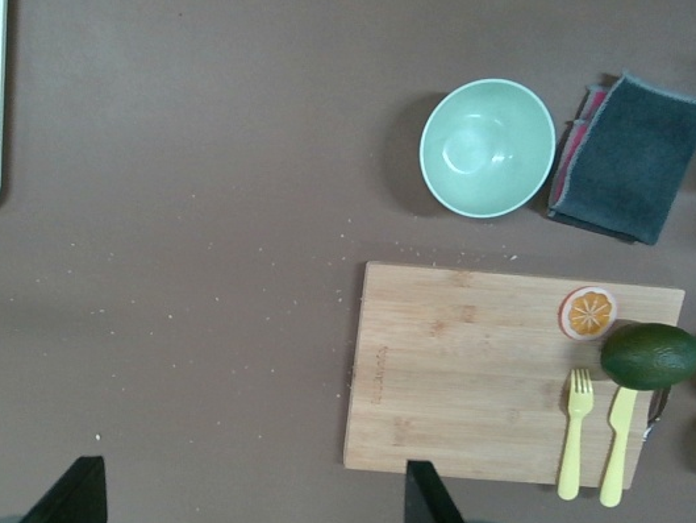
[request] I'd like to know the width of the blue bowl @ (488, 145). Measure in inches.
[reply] 4.5 in wide.
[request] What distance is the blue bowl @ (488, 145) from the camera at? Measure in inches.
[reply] 19.0 in.
